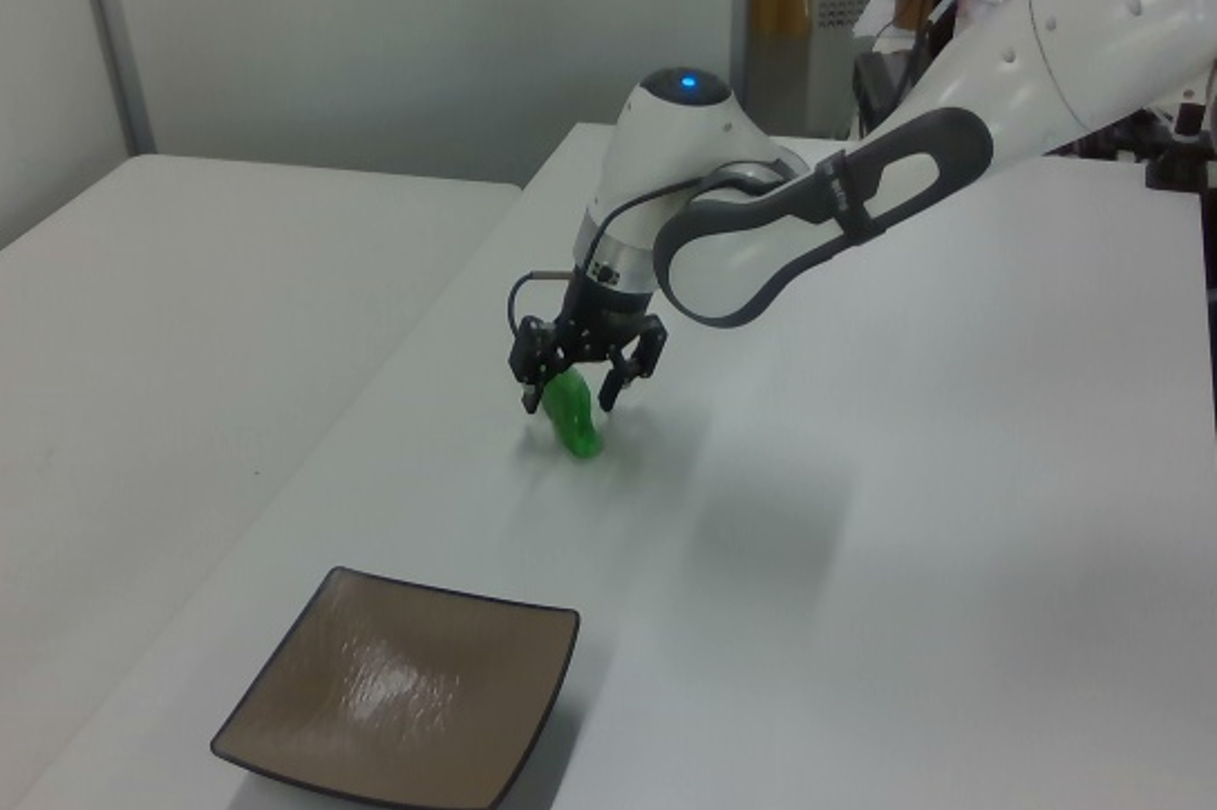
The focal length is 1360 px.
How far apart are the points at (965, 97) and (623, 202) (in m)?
0.289
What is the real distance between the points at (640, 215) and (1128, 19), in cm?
38.5
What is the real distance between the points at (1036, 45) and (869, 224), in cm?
15.8
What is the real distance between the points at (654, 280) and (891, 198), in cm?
25.5
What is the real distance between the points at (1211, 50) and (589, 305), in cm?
51.1
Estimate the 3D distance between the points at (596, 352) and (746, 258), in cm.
27.2
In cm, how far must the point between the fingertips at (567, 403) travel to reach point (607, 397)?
4.1
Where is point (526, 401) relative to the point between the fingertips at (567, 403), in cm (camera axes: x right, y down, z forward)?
-4.0, 0.0, -3.1
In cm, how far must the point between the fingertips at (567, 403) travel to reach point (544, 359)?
6.5
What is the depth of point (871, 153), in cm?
95.5
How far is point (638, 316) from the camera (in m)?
1.213
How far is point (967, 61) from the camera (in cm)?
93.9
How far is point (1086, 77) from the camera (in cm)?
90.4
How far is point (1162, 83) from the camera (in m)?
0.902
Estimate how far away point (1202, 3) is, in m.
0.863
